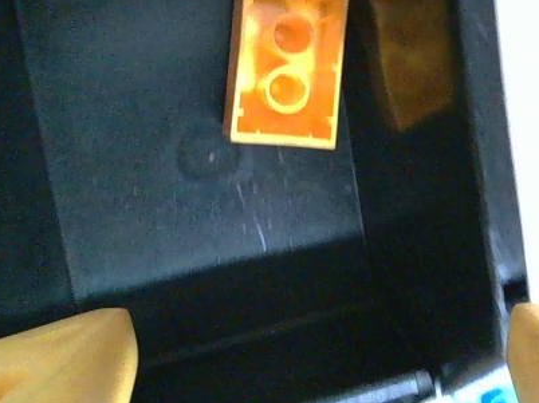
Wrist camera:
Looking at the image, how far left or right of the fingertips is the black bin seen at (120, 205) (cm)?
left by 6.2 cm
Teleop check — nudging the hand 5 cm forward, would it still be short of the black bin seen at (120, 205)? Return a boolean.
true
